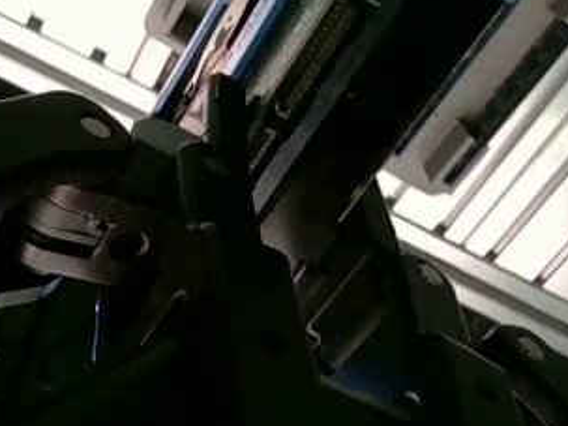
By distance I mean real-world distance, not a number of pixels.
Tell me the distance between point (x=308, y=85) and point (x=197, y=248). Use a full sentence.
Going straight from point (x=308, y=85) to point (x=197, y=248) covers 44 millimeters.

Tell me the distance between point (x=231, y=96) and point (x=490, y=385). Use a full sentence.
Going straight from point (x=231, y=96) to point (x=490, y=385) covers 73 millimeters.

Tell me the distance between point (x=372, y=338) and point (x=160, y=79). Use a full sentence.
Going straight from point (x=372, y=338) to point (x=160, y=79) covers 334 millimeters.

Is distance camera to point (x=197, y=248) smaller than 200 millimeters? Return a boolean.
True

